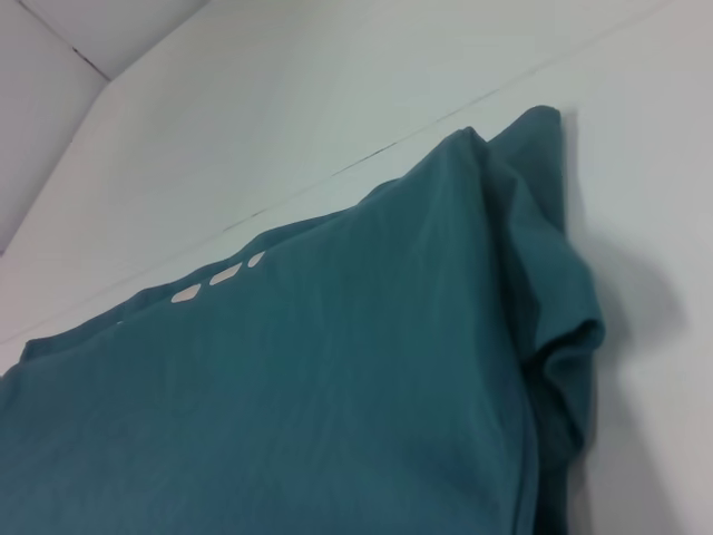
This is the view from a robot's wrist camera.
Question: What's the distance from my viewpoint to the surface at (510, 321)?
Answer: approx. 11.0 in

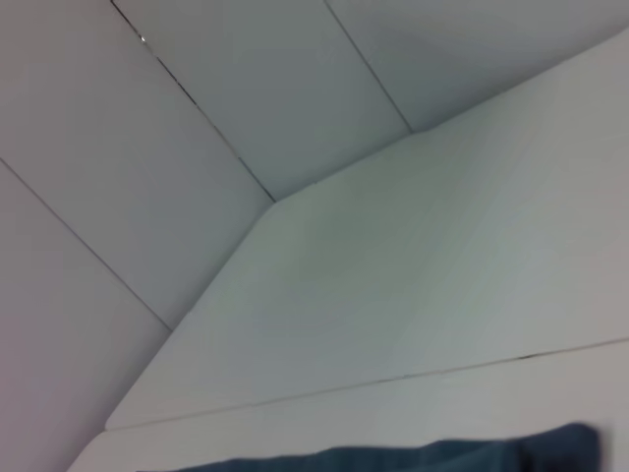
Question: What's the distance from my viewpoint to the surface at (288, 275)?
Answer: approx. 35.9 in

